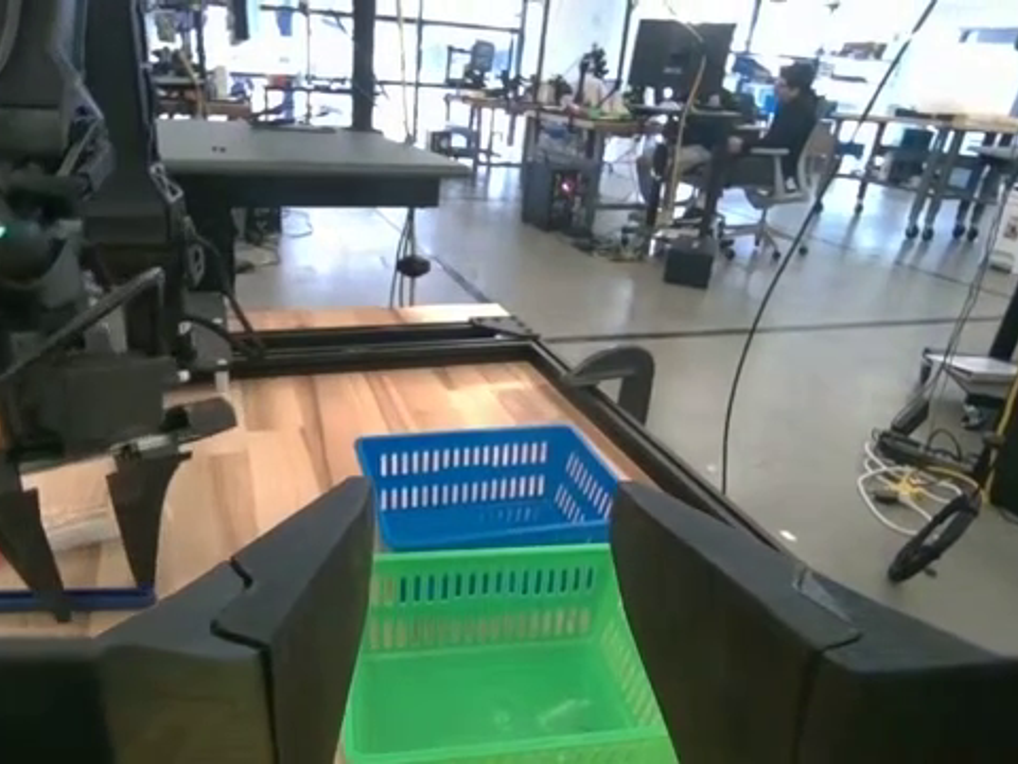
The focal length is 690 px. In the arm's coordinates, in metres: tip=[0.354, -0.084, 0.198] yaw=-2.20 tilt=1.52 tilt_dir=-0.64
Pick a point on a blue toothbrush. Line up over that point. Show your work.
Blue toothbrush: at (98, 599)
Spot straight below the gripper: below the image
Gap right in the image ≈ -0.180 m
Gap up in the image ≈ 0.198 m
Image right, in the arm's axes = (cos(yaw), sin(yaw)) = (cos(-2.20), sin(-2.20)) = (-0.589, -0.808)
Image up, in the arm's axes = (-sin(yaw), cos(yaw)) = (0.808, -0.589)
Move = gap right × image right + gap up × image up = -0.180 × (-0.589, -0.808) + 0.198 × (0.808, -0.589) = (0.266, 0.029) m
New position = tip + move = (0.354, -0.084) + (0.266, 0.029) = (0.620, -0.055) m
Length of the move = √(0.266² + 0.029²) = 0.268 m
Lined up already (within 0.02 m)? 0.268 ≥ 0.02, so no
